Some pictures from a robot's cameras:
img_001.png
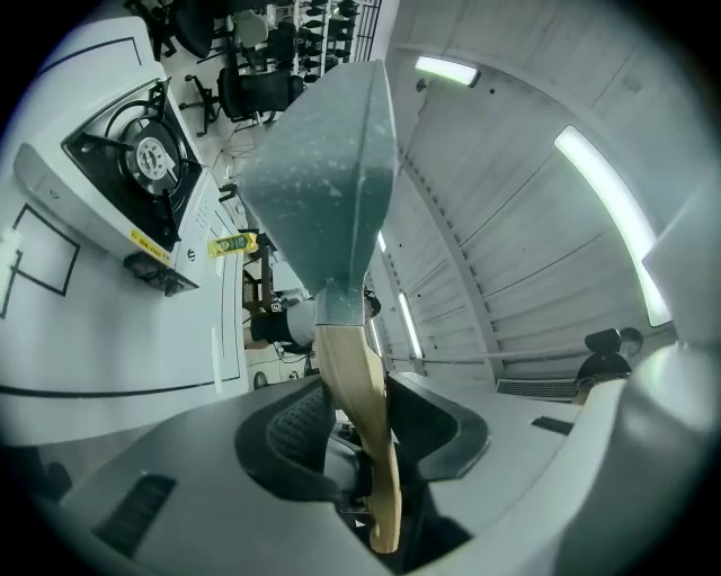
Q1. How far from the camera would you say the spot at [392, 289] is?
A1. 4.11 meters

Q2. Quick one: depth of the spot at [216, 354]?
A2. 0.37 meters

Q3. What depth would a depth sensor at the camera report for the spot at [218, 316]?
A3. 0.42 meters

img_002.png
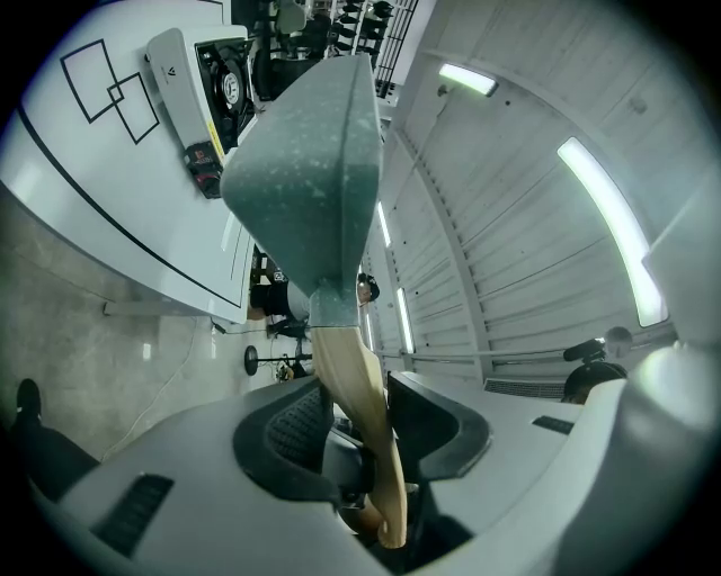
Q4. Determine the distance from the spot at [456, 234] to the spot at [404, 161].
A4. 2.25 meters

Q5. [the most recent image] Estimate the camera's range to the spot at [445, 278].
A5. 2.52 meters

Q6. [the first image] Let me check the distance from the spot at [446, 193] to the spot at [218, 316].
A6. 2.74 meters

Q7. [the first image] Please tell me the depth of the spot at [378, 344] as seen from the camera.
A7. 4.60 meters

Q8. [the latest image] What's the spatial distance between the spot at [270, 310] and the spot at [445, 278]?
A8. 2.46 meters

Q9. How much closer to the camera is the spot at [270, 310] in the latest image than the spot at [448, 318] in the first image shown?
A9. 1.01 meters

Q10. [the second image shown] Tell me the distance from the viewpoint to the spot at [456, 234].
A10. 2.21 meters

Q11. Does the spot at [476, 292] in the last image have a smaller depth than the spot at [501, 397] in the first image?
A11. No

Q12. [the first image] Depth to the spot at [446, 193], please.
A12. 2.09 meters

